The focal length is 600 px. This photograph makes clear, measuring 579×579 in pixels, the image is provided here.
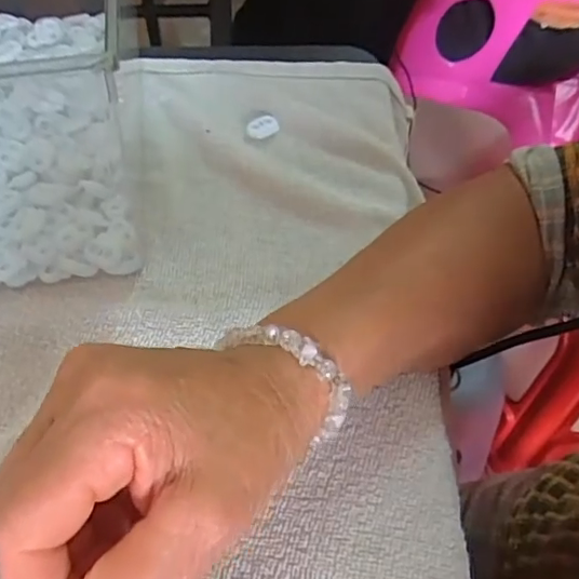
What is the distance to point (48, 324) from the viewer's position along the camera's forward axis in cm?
31.0

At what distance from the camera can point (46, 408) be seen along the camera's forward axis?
0.582ft

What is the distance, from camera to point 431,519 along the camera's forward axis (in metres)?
0.262

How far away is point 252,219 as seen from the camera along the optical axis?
359mm

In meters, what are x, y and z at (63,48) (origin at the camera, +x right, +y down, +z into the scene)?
(-0.162, -0.173, 0.423)

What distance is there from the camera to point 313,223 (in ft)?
1.176

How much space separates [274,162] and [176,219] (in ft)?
0.249

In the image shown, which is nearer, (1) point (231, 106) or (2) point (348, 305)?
(2) point (348, 305)

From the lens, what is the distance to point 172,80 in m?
0.439

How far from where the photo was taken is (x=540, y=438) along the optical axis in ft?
3.212

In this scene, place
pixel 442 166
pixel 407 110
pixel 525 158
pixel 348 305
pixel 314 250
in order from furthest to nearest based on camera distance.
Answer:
pixel 442 166
pixel 407 110
pixel 314 250
pixel 525 158
pixel 348 305

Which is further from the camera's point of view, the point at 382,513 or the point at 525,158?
the point at 525,158

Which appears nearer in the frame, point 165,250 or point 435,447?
point 435,447

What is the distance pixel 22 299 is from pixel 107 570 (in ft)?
0.666

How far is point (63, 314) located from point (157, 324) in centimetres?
5.1

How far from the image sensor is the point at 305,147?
1.296 feet

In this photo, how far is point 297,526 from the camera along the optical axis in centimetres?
25.9

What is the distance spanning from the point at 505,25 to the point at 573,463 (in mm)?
695

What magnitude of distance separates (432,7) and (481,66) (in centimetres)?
17.5

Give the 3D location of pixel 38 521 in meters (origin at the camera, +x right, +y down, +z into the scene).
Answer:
(-0.066, 0.060, 0.155)

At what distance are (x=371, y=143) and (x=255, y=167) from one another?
79mm

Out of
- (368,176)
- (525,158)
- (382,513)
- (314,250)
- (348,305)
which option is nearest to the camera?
(348,305)

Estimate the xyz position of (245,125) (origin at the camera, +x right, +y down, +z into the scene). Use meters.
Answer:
(-0.030, -0.111, 0.405)
